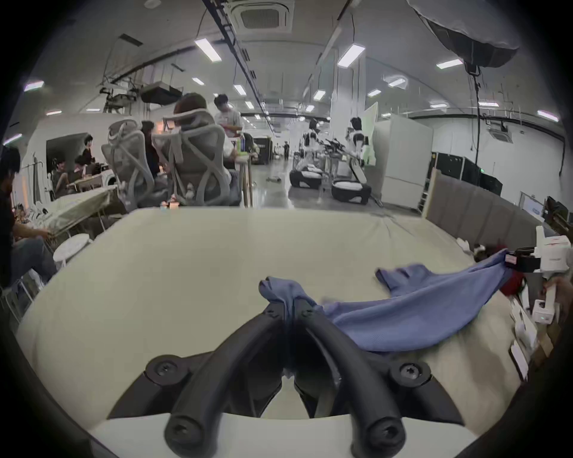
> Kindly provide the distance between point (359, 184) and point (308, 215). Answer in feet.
7.9 feet.
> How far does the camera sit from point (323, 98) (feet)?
18.5 feet.
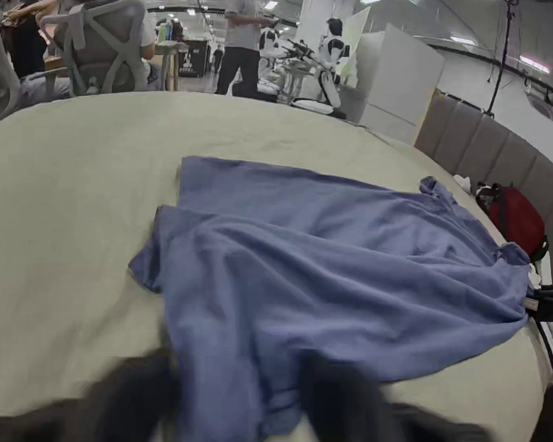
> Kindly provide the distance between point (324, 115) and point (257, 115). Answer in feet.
1.5 feet.
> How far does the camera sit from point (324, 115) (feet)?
3.1 feet.
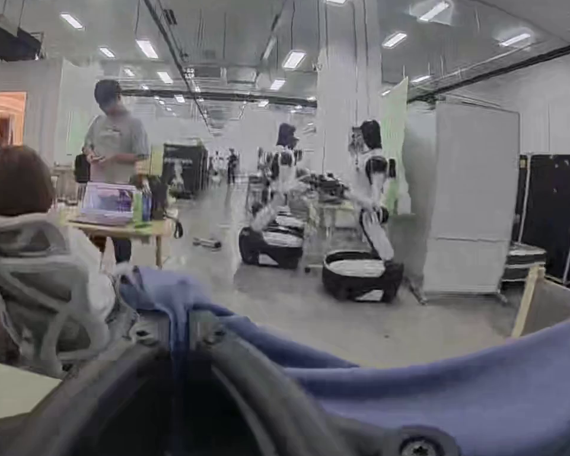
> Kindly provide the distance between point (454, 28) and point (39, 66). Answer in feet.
29.3 feet.
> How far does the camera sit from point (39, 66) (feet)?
15.5 feet.
